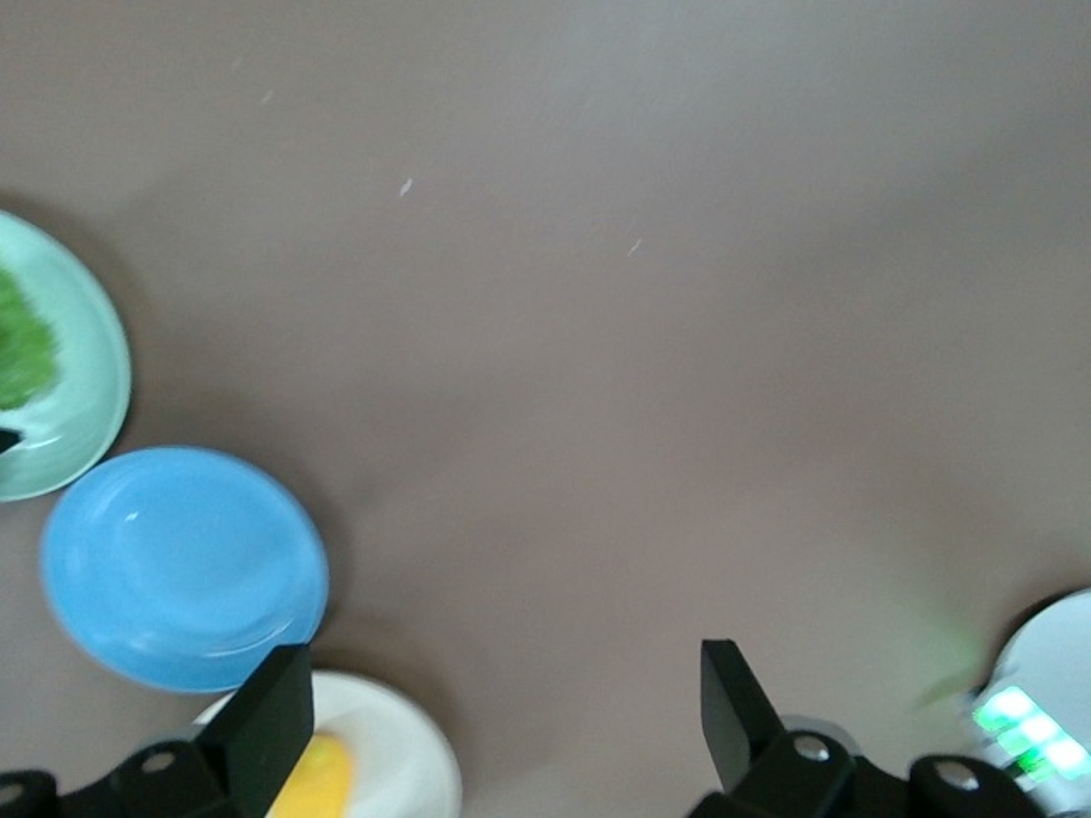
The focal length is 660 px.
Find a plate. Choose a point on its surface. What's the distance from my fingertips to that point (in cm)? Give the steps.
Where the fingertips would meet: pixel (506, 651), depth ~ 16.4 cm
Plate: pixel (183, 561), depth ~ 49.4 cm
Ahead = object depth - fingertip depth = 49.4 - 16.4 = 33.0 cm
Right of the fingertips ~ -26.6 cm
Down from the fingertips ~ 5.3 cm
Straight-line distance = sqrt(ahead**2 + right**2 + down**2) = sqrt(33.0**2 + (-26.6)**2 + 5.3**2) = 42.7 cm
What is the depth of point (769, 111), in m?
0.435
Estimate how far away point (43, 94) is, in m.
0.409
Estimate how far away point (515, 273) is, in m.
0.455
